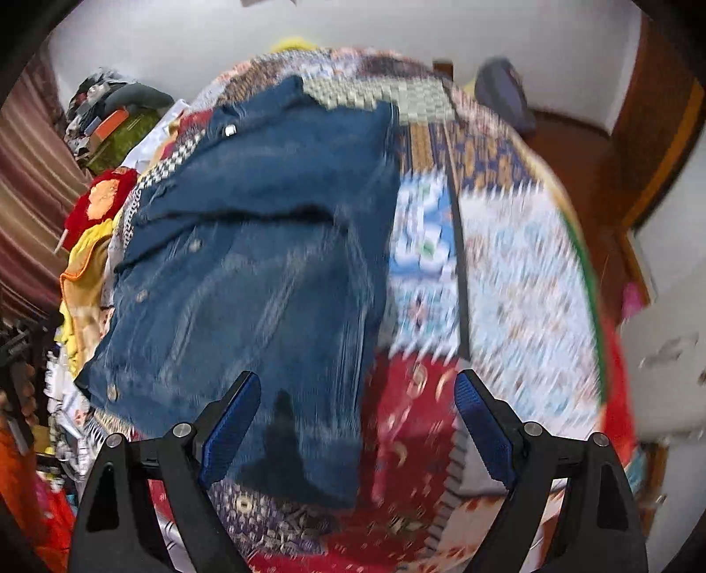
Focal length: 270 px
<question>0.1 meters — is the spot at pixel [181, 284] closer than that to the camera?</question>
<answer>No.</answer>
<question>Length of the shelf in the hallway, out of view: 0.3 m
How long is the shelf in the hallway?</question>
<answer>0.3 m</answer>
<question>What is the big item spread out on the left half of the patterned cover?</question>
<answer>It is a blue denim garment with buttons.</answer>
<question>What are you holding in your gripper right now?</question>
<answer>I'm not holding anything; my gripper is open and empty.</answer>
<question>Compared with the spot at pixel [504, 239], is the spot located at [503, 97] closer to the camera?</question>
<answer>No.</answer>
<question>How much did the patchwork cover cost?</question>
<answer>I can't tell from the photo.</answer>
